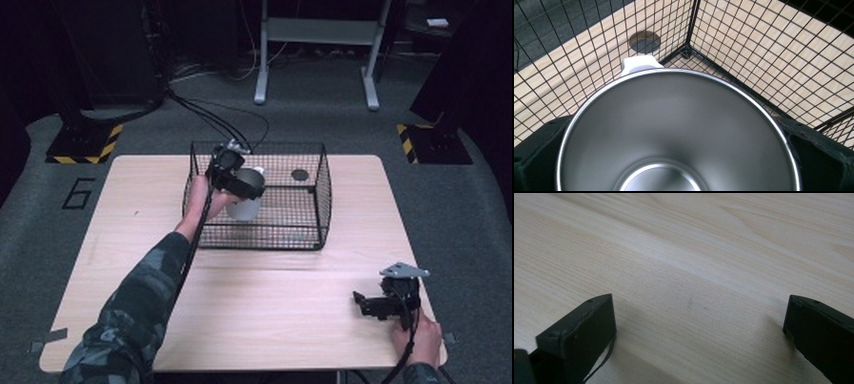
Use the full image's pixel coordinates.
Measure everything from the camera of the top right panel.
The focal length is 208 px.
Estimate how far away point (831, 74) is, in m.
0.306
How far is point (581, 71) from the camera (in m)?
0.290
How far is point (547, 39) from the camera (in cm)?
113.0
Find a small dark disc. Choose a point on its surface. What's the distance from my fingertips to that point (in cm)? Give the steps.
Where the fingertips would meet: at (671, 128), depth ≈ 11.4 cm
Small dark disc: at (643, 41), depth ≈ 32.2 cm
Ahead = object depth - fingertip depth = 32.2 - 11.4 = 20.8 cm
Right of the fingertips ≈ -2.5 cm
Down from the fingertips ≈ -12.1 cm
Total distance = sqrt(ahead^2 + right^2 + down^2) = sqrt(20.8^2 + (-2.5)^2 + (-12.1)^2) = 24.2 cm
